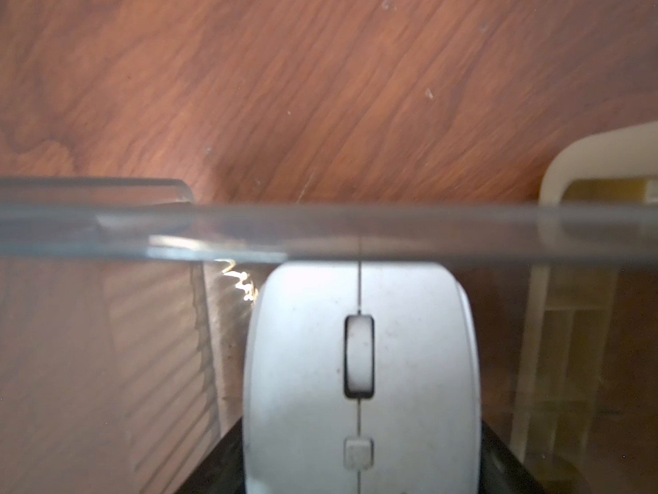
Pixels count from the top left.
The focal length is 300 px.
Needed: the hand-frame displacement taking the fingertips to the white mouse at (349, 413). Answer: 0.4cm to the left, 3.2cm up, 1.8cm back
